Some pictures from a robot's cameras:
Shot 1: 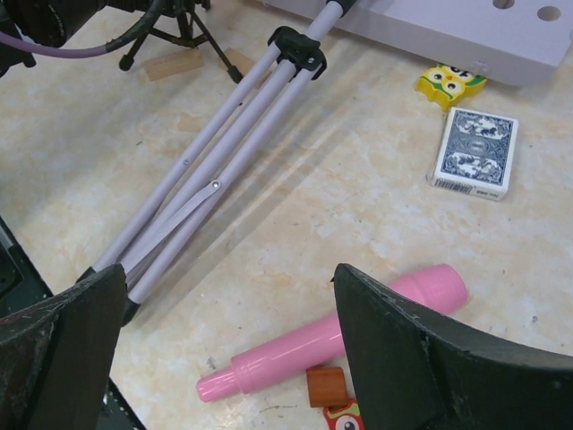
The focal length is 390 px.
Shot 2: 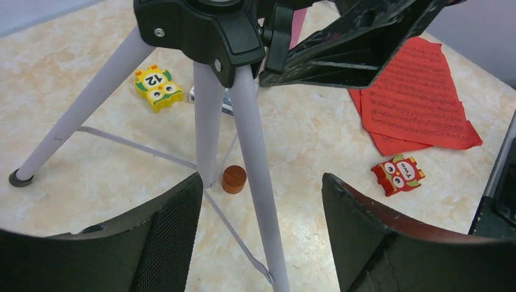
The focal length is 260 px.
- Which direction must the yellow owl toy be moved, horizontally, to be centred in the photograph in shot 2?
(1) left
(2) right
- 2
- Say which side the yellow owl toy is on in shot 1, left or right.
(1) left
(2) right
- 2
